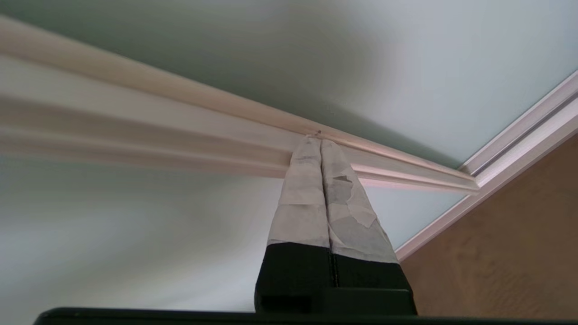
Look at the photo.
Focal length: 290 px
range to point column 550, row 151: 477 mm
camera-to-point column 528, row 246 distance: 480 mm
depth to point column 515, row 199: 499 mm
